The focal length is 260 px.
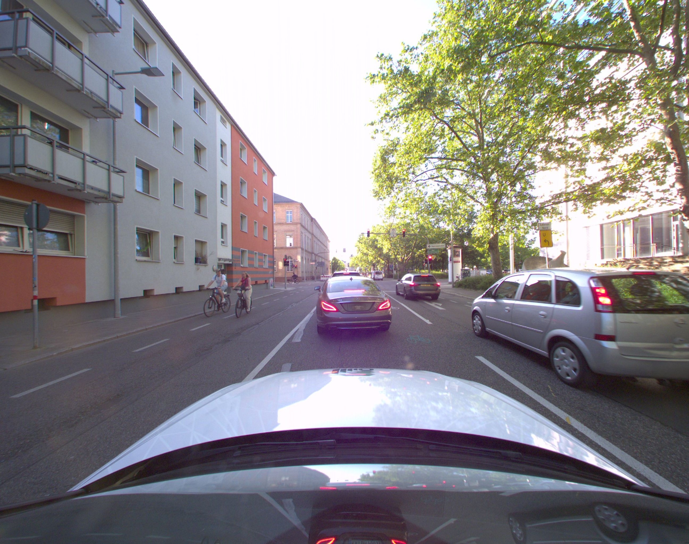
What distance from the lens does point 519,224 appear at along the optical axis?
19.3 m

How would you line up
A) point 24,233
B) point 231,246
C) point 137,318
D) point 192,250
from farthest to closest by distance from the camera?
point 231,246 → point 192,250 → point 137,318 → point 24,233

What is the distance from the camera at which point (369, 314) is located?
5.75 m

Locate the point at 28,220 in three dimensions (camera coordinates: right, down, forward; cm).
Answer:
(-876, -135, 704)

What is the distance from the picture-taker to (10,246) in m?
6.74

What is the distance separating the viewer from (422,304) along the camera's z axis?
1194 cm

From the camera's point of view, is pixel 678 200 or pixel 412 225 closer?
pixel 678 200

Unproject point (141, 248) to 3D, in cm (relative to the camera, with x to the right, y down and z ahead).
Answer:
(-919, -96, 1139)

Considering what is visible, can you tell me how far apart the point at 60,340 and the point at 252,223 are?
1689 centimetres

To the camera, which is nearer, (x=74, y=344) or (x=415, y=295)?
(x=74, y=344)

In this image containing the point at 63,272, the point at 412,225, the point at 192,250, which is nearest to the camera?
the point at 63,272

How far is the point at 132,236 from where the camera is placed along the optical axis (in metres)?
9.98

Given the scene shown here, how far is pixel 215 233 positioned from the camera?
16.1 metres

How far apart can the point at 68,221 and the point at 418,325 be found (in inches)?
437

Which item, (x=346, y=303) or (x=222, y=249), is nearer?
(x=346, y=303)

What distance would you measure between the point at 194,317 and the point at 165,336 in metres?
3.29

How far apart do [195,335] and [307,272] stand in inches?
1731

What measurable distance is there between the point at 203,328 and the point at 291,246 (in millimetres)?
38172

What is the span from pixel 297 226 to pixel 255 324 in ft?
124

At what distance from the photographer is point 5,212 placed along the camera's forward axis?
660 centimetres

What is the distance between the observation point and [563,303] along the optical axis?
12.1 feet

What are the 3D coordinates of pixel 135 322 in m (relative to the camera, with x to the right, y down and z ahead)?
(-7.09, 1.69, 8.55)

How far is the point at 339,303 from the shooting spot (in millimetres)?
5760
